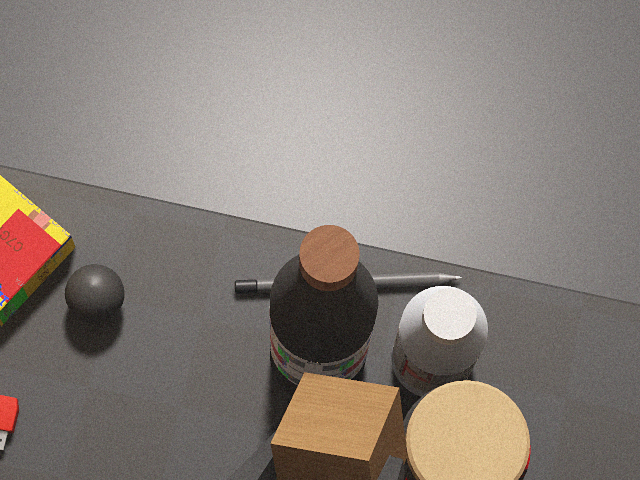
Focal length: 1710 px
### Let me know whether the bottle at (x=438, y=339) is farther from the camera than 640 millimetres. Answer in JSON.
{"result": true}

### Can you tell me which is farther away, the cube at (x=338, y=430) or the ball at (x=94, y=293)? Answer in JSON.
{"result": "ball"}

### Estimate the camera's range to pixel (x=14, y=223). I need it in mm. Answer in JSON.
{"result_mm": 1065}

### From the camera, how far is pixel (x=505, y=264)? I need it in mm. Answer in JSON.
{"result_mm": 1965}

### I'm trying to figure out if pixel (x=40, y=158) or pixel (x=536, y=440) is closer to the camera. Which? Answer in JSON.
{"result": "pixel (x=536, y=440)"}

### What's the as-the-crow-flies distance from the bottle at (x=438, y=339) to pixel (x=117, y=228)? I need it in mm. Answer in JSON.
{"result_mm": 242}

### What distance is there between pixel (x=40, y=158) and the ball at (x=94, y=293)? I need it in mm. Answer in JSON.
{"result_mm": 969}

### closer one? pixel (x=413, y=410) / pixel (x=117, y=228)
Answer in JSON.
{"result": "pixel (x=413, y=410)"}

